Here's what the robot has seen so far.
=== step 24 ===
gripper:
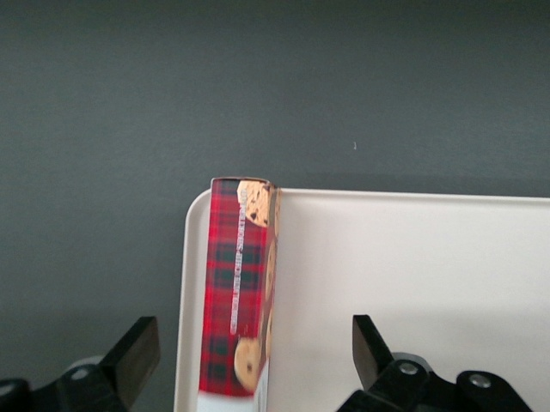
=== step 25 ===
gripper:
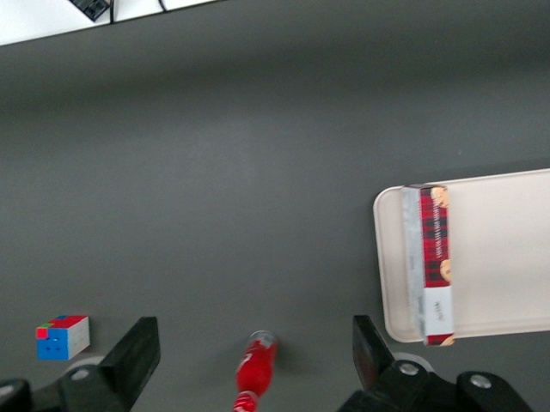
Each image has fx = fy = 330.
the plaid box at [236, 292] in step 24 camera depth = 7.7 inches.
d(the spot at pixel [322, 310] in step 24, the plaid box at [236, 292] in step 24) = 4.3 inches.
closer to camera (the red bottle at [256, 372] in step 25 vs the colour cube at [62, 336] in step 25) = The red bottle.
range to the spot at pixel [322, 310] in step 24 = 11.0 inches.
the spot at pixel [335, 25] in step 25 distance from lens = 21.8 inches.
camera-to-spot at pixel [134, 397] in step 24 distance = 4.9 inches.
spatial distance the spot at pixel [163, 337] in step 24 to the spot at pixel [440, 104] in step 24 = 12.5 inches.
